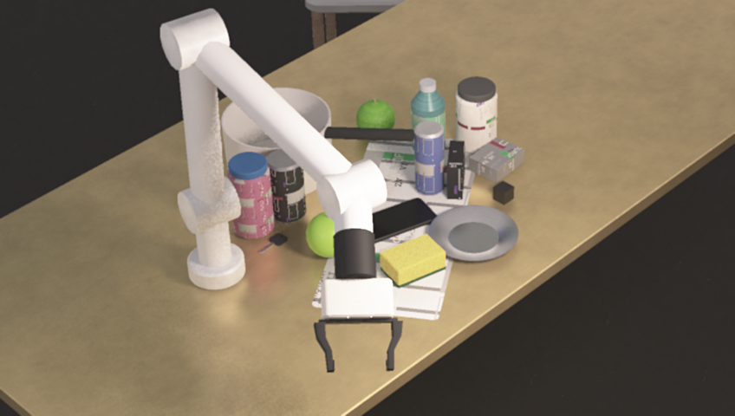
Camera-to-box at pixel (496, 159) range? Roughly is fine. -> 288 cm.
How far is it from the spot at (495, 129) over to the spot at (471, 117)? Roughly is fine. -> 7 cm.
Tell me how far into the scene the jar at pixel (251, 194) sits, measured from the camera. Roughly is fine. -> 270 cm.
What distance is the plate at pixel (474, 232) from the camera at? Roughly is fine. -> 276 cm.
